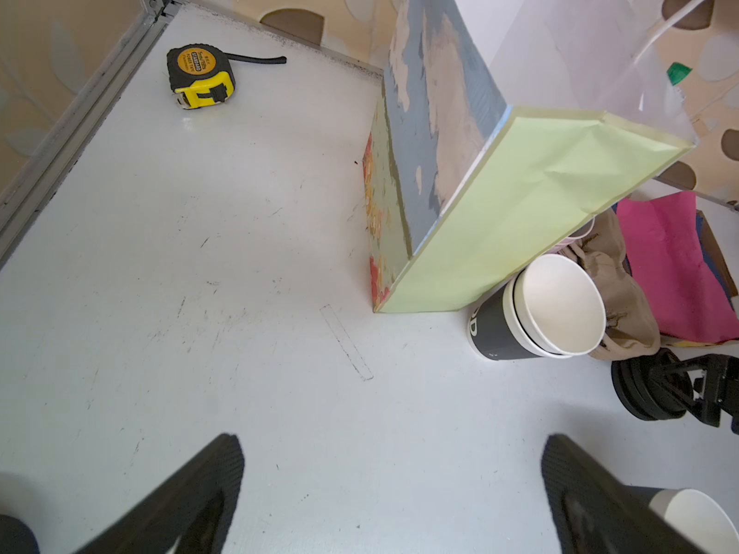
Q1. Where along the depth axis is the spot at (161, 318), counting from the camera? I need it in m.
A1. roughly 0.313 meters

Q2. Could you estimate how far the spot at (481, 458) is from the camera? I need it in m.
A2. roughly 0.321 meters

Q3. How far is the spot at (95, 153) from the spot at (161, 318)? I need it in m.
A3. roughly 0.195 meters

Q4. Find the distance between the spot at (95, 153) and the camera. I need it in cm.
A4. roughly 35.9 centimeters

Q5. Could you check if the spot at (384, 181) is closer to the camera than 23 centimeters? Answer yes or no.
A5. no

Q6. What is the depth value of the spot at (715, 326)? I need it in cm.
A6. roughly 38.2 centimeters

